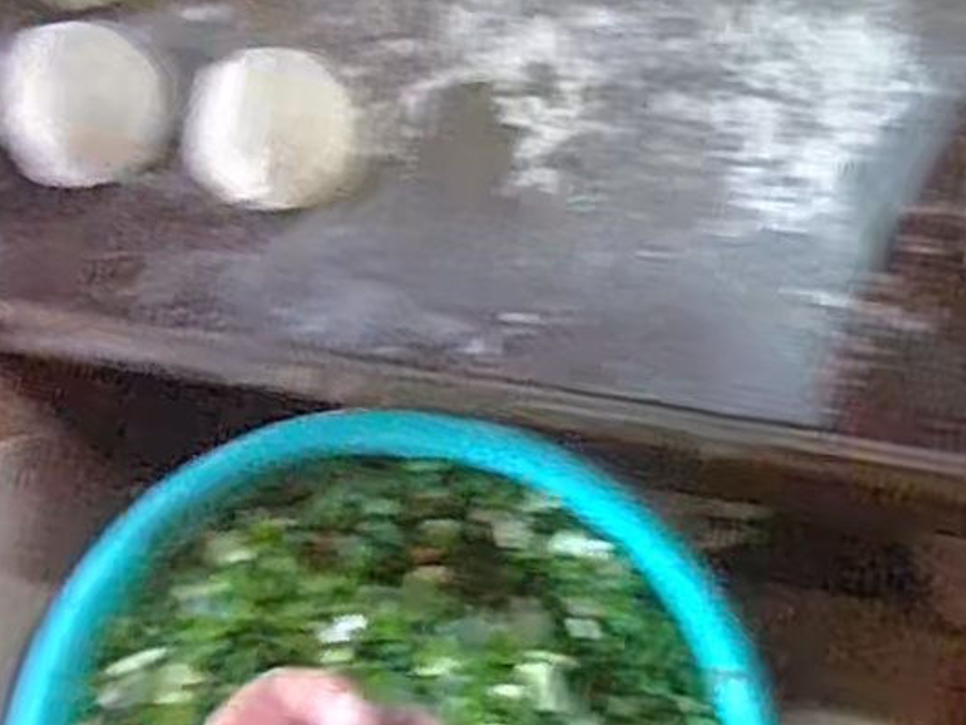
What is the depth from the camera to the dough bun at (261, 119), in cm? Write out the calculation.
Edges: (180, 129), (363, 129)
Actual span across the line of sight ≈ 5.9 cm
Span in pixels = 363 - 180 = 183 px
Focal length ≈ 1190 px
Distance from the camera = focal length * actual span / span in pixels = 1190 * 5.9 / 183 = 38.4 cm
